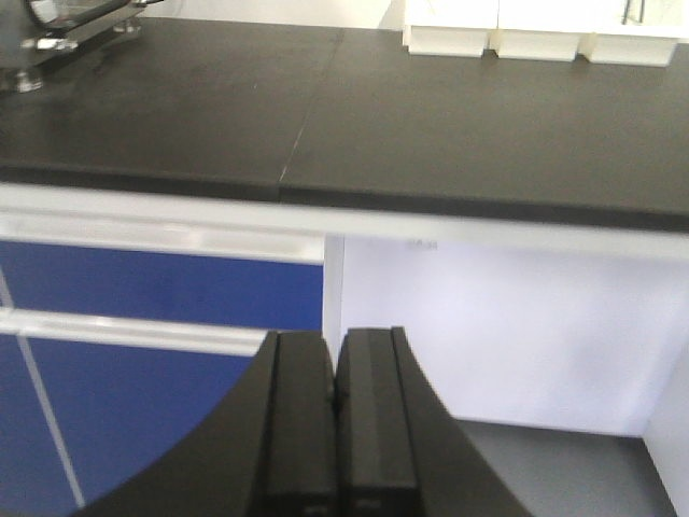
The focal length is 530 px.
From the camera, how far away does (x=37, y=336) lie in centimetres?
69.0

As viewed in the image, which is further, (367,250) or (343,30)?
(343,30)

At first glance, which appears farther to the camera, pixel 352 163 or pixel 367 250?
pixel 367 250

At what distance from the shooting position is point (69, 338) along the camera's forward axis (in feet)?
2.25

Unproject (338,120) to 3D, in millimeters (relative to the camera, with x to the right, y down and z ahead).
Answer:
(6, -141, 665)

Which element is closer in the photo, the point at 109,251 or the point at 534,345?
the point at 109,251

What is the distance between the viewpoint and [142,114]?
666mm

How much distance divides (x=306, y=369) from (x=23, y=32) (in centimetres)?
80.0

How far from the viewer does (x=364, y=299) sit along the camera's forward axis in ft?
3.37

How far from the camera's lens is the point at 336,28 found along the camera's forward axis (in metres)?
1.12

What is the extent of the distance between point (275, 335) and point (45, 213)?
0.56m

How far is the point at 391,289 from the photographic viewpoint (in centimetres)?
100.7

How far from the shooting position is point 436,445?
0.08 metres

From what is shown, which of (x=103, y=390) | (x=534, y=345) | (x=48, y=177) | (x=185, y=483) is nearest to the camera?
(x=185, y=483)

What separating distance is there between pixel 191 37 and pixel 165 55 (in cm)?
13.5

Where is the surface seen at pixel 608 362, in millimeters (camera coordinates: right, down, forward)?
(531, 251, 1033)

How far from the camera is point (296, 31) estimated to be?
108.0 centimetres

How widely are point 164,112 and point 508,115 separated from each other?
0.45 m

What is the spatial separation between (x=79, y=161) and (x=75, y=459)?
1.662 ft

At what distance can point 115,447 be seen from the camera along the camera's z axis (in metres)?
0.78

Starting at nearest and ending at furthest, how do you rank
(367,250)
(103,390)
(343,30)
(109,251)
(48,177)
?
1. (48,177)
2. (109,251)
3. (103,390)
4. (367,250)
5. (343,30)

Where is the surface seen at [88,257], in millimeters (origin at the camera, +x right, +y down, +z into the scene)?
(-282, 29, 615)

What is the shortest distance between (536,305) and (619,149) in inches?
16.95
